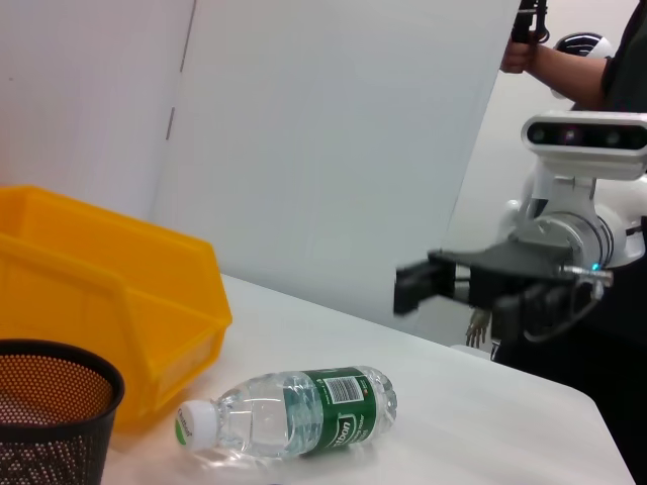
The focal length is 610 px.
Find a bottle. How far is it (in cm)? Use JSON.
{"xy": [281, 414], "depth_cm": 43.6}
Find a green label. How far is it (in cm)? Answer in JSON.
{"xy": [347, 394], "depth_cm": 46.5}
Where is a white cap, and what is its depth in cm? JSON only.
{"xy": [196, 419], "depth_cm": 40.4}
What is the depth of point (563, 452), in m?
0.592
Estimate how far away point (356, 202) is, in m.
0.835
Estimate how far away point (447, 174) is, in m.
0.810
